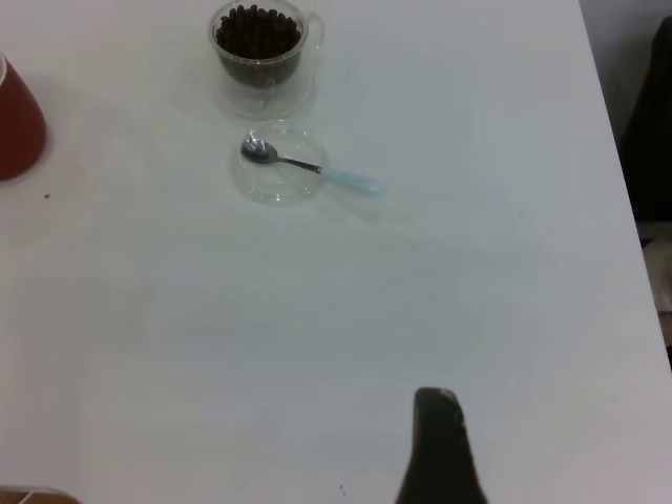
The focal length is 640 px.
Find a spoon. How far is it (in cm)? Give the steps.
Location: (255, 149)
Edges: (242, 145), (374, 193)
Apparent span = √((374 − 242)² + (193 − 145)²) = 140 px
Physical span ≈ 12.8 cm
Depth = focal length × physical span / apparent span = 640 × 12.8 / 140 = 58.5 cm
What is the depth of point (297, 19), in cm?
58.3
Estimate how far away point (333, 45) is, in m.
0.657
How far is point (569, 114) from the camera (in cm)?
61.8
